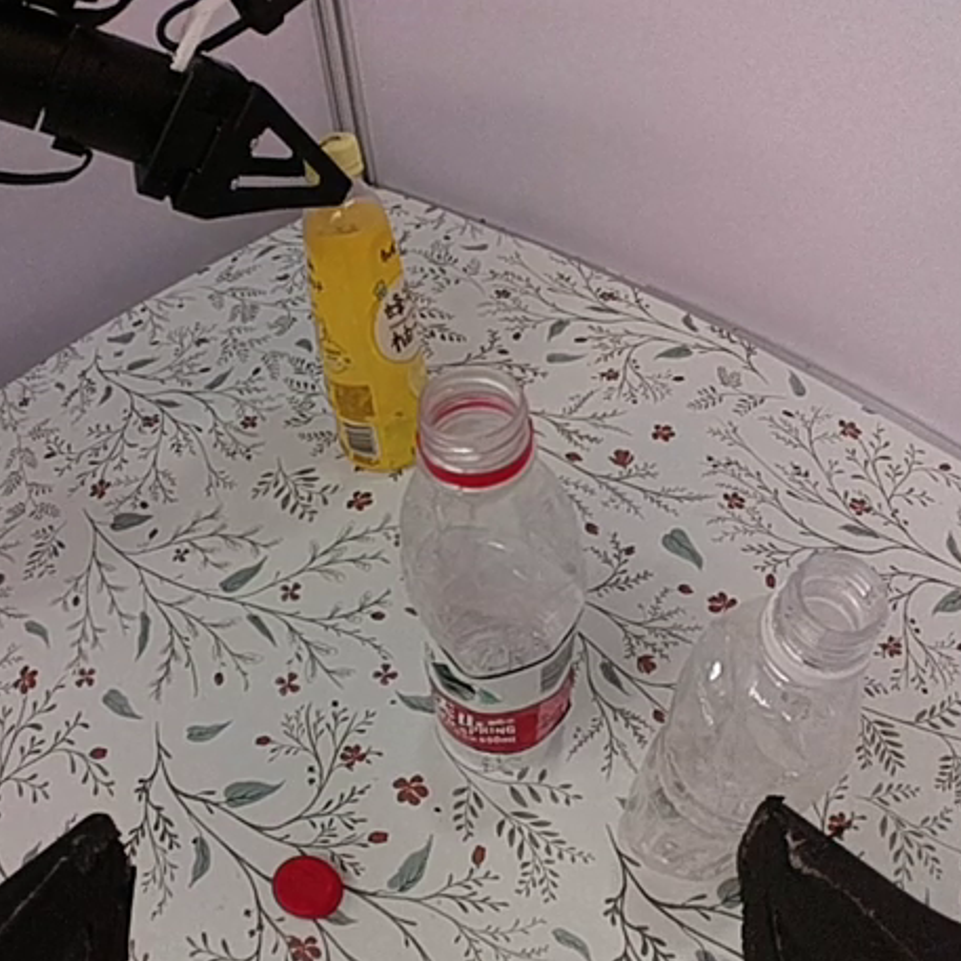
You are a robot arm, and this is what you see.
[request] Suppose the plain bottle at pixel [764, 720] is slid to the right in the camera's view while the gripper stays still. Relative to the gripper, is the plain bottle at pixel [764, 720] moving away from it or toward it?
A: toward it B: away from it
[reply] B
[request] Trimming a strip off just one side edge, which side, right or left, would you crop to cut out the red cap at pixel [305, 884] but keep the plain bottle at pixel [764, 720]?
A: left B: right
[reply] A
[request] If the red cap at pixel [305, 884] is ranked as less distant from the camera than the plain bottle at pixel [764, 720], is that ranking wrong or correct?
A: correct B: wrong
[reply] B
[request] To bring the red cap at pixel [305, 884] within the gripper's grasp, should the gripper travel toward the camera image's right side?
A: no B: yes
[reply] A
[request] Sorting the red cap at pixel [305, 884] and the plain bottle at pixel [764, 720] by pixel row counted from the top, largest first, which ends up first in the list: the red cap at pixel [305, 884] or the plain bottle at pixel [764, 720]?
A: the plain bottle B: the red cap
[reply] B
